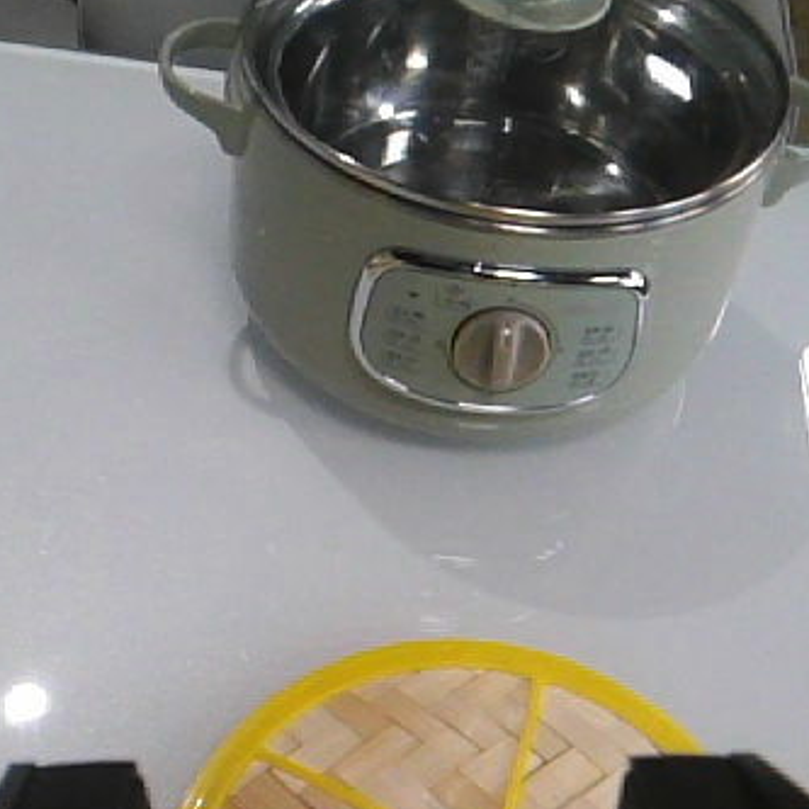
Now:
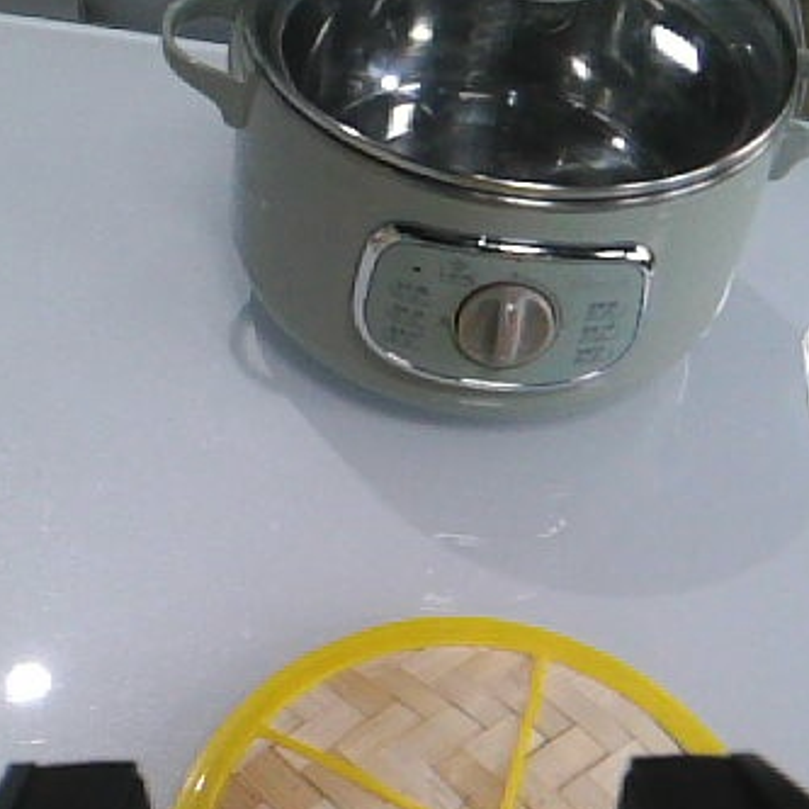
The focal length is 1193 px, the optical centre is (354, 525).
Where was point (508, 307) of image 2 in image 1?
[504, 331]
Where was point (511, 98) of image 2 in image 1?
[506, 125]
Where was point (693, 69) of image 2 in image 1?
[686, 97]
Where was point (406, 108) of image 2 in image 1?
[402, 135]
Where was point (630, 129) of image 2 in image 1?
[624, 156]
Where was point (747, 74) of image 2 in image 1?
[739, 102]
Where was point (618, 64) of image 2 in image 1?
[612, 92]
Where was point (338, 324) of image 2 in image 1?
[335, 348]
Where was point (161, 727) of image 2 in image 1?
[159, 749]
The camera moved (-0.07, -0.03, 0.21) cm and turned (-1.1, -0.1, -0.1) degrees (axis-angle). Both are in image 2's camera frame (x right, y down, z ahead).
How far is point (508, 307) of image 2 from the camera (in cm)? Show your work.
Same point in image 1: (504, 331)
Lens distortion: small
With the camera's turn undone = (504, 331) rotated by (1.1, 0.1, 0.1) degrees = (507, 308)
Parallax in x = 507 - 508 = -1 px, too small to triangulate
Depth by eye: about 47.8 cm
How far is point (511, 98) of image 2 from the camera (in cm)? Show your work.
Same point in image 1: (506, 125)
Lens distortion: small
With the camera's turn undone = (506, 125) rotated by (1.1, 0.1, 0.1) degrees = (510, 100)
Parallax in y = 100 - 98 = 2 px, too small to triangulate
Depth by eye: about 60.9 cm
